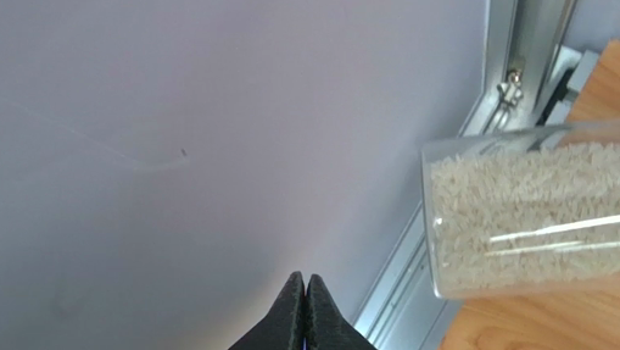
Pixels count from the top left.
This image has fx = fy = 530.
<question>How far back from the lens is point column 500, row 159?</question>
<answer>Roughly 225 mm.</answer>
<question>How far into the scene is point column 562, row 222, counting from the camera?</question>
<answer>Roughly 210 mm.</answer>
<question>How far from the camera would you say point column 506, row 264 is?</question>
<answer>Roughly 211 mm.</answer>
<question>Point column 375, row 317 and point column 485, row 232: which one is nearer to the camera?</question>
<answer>Point column 485, row 232.</answer>
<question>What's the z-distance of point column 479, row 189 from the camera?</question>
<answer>Roughly 223 mm.</answer>
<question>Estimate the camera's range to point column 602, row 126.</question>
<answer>Roughly 236 mm.</answer>
